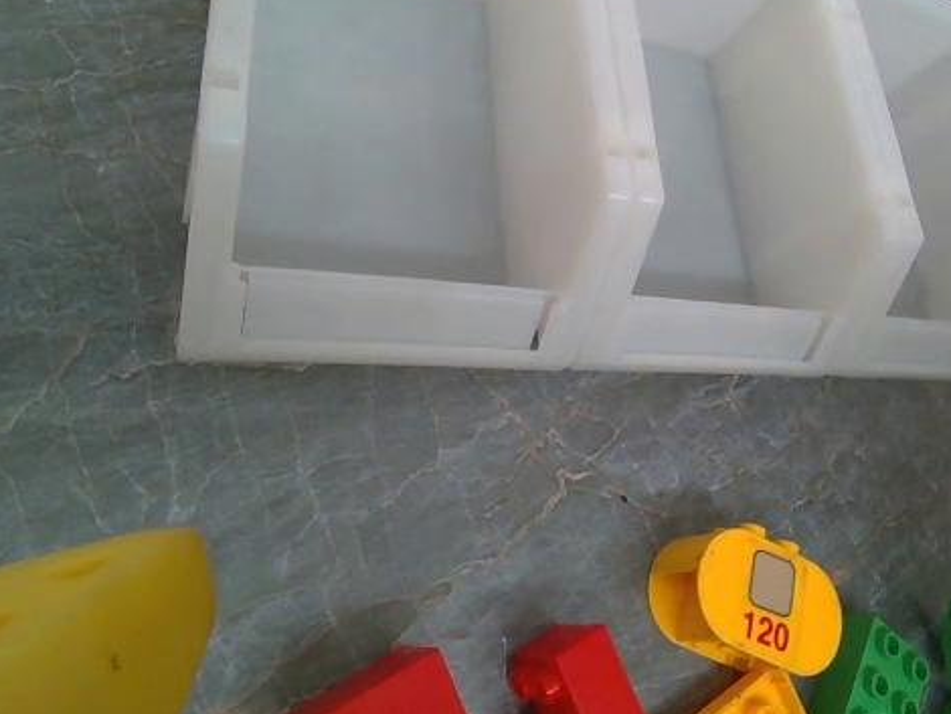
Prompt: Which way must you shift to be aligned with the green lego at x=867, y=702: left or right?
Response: right

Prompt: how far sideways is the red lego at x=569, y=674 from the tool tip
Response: left: 0.7 cm

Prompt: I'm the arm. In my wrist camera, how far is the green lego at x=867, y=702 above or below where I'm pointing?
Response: down: 19.7 cm

